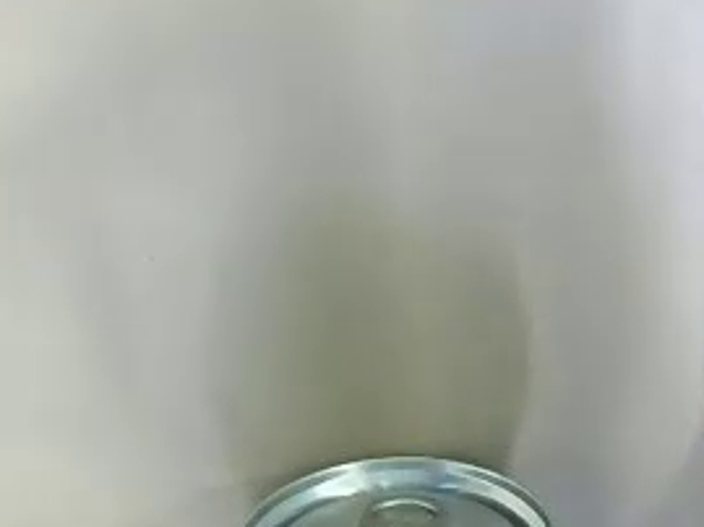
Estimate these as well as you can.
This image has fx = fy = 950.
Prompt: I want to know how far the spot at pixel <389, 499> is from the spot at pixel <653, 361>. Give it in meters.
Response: 0.054 m

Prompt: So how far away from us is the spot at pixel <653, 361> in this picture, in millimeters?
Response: 167 mm

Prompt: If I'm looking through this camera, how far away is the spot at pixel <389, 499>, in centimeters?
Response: 16.4 cm

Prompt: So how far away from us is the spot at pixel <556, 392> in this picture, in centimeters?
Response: 16.9 cm

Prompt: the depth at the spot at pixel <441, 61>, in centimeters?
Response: 15.3 cm

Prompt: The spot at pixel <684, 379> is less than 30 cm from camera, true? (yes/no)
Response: yes

